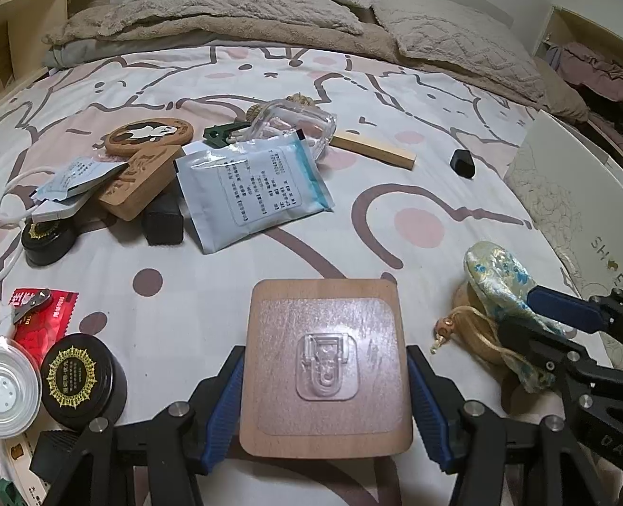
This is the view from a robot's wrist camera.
| the bedspread at 374,199-the flat wooden block at 325,370 closer to camera | the flat wooden block |
| the spot at 284,481 depth estimate | 0.098 meters |
| closer to viewer the spot at 107,147 vs the spot at 302,380 | the spot at 302,380 |
| which nearer the spot at 529,117 vs the spot at 144,343 | the spot at 144,343 |
